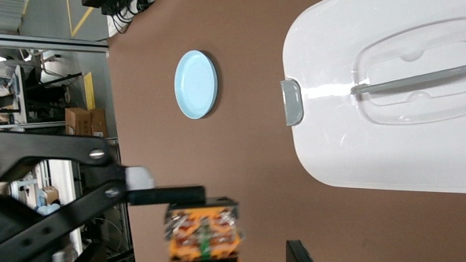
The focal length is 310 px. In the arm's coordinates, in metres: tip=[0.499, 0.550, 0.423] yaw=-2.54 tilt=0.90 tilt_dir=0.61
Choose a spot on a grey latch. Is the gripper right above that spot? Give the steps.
Grey latch: pixel (291, 98)
Going straight down, the gripper lands at: (399, 168)
Gap right in the picture ≈ -0.138 m
Gap up in the picture ≈ 0.076 m
Picture right, in the arm's axes = (cos(yaw), sin(yaw)) = (cos(-2.54), sin(-2.54)) = (-0.824, -0.566)
Picture up, in the arm's axes = (-sin(yaw), cos(yaw)) = (0.566, -0.824)
Move = gap right · picture right + gap up · picture up = -0.138 · (-0.824, -0.566) + 0.076 · (0.566, -0.824) = (0.157, 0.015) m
New position = tip + move = (0.499, 0.550) + (0.157, 0.015) = (0.656, 0.565) m
Length of the move = √(0.157² + 0.015²) = 0.158 m
Lined up (within 0.02 m)? 0.158 ≥ 0.02, so no
